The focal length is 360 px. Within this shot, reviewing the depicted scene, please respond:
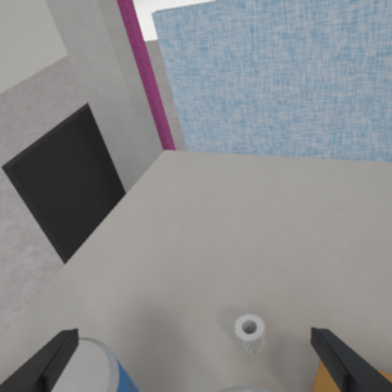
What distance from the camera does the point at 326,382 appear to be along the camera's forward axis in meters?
0.260

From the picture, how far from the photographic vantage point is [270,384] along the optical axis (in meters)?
0.299

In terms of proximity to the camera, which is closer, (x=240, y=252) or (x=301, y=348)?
(x=301, y=348)

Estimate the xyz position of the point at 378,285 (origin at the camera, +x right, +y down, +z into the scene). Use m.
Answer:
(0.176, 0.087, 0.349)

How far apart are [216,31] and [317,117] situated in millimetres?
214

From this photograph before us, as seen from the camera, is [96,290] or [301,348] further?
[96,290]

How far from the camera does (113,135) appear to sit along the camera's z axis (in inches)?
58.36

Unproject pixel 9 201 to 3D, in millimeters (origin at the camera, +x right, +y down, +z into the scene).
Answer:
(-1274, 34, 2399)

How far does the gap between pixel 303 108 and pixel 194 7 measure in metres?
0.236

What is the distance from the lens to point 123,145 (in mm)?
1495

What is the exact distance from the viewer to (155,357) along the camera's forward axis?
1.110 ft

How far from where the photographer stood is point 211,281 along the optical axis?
1.296ft

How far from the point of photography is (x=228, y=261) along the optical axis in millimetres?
412

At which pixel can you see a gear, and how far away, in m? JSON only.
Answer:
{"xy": [253, 340], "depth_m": 0.309}

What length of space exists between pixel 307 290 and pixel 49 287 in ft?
1.004

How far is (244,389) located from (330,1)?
48.8cm

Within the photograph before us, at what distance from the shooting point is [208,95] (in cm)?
64.6
